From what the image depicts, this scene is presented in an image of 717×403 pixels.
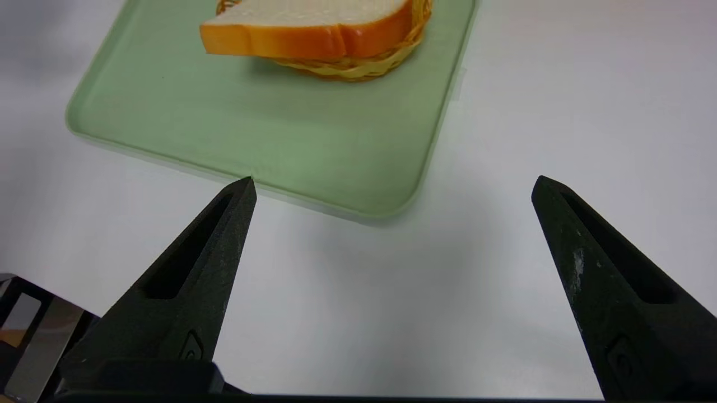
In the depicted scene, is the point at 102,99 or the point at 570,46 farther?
the point at 102,99

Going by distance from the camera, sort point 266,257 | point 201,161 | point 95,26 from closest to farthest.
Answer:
point 266,257 → point 201,161 → point 95,26

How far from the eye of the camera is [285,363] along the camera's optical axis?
255mm

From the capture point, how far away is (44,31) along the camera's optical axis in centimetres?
44.1

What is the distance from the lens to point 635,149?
0.239m

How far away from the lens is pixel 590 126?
25.0 cm

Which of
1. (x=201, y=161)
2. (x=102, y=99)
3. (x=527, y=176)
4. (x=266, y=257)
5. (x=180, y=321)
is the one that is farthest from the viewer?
(x=102, y=99)

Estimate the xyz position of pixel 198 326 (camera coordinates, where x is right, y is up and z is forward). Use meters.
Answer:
(-0.035, -0.026, 0.077)

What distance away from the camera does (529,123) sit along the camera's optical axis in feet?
0.857

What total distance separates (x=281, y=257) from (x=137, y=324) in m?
0.215

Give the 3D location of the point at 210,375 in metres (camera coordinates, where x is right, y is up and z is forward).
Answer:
(-0.023, -0.026, 0.055)

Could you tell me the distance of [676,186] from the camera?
22.6 centimetres

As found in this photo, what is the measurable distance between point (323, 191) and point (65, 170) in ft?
0.932

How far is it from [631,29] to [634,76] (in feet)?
0.129

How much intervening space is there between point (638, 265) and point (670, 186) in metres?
0.200

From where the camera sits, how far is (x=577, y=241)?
0.300 ft

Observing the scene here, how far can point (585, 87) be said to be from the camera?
0.259 m

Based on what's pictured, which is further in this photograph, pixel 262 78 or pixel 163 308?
pixel 262 78

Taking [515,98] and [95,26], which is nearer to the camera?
[515,98]

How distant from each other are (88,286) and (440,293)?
0.303 m

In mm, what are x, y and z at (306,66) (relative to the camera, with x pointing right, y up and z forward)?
(-41, 101, 267)

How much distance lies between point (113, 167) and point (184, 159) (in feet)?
0.270

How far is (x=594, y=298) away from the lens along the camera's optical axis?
0.274ft
